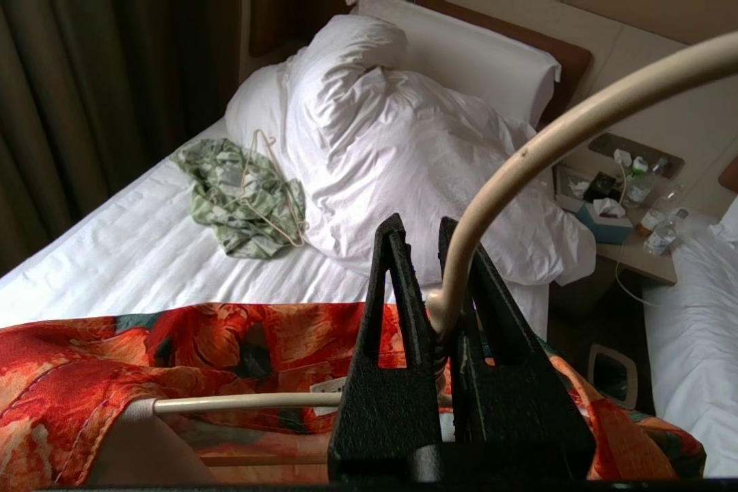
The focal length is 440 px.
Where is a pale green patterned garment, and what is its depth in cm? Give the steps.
Pixel: (229, 188)
Edges: (191, 214), (285, 181)
Span in pixels = √((285 - 191)² + (214 - 181)²) = 100 px
Actual span ≈ 25.2 cm
Distance from the camera = focal length × actual span / span in pixels = 440 × 25.2 / 100 = 110.9 cm
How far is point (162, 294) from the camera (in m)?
0.97
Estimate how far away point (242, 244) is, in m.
1.11
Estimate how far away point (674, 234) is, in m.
1.60
